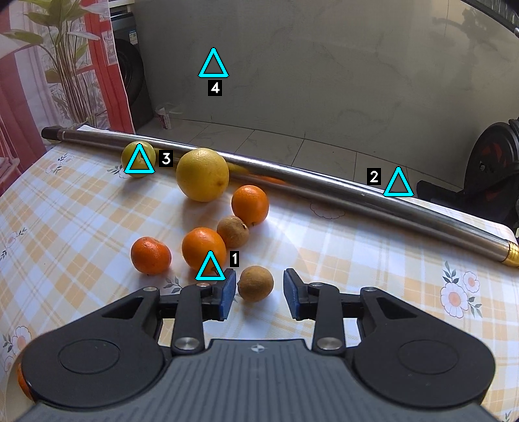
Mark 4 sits 113.6 cm from the camera.
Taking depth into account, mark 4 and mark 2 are 116.6 cm apart.
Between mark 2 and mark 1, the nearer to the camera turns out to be mark 1.
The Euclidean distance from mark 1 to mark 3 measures 17.6 cm.
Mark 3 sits 27.0 cm from the camera.
